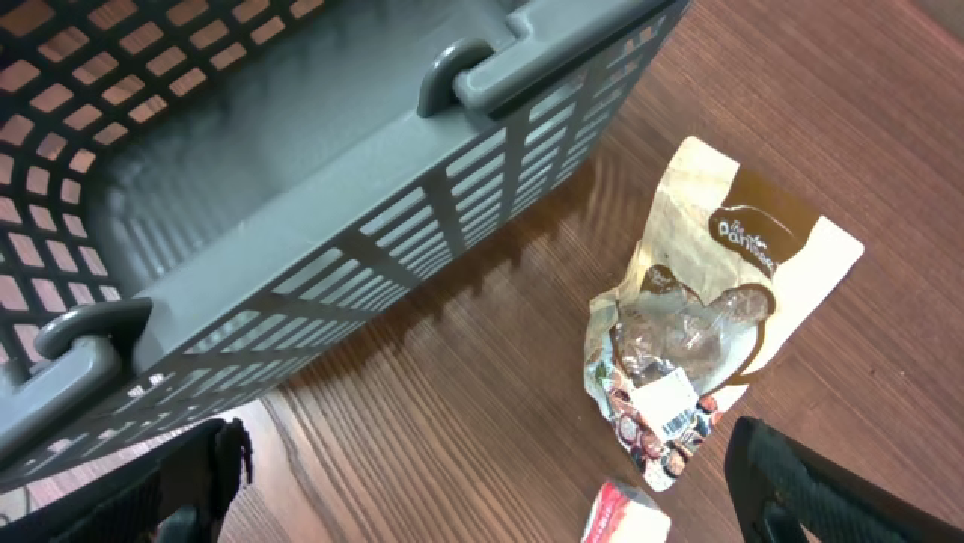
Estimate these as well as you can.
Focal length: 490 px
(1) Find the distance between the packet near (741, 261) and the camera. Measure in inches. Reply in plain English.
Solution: The camera sees the packet near (741, 261) at a depth of 13 in.
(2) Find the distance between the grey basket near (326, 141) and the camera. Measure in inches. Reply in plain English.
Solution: The camera sees the grey basket near (326, 141) at a depth of 15 in.
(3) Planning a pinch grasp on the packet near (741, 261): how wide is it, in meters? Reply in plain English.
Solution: The breadth of the packet near (741, 261) is about 0.12 m.
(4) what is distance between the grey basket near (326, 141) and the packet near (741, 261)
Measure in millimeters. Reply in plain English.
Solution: The segment joining the grey basket near (326, 141) and the packet near (741, 261) has a length of 317 mm.
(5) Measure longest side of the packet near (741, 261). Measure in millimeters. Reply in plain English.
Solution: The length of the packet near (741, 261) is about 200 mm.
